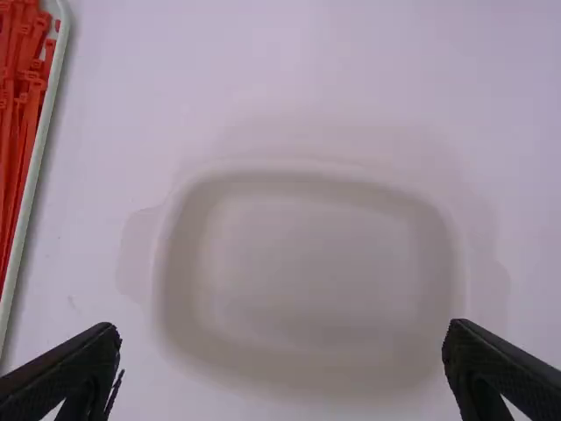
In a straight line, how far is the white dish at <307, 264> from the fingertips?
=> 153 mm
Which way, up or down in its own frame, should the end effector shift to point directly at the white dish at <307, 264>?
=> down
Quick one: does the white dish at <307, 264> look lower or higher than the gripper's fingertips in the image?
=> higher
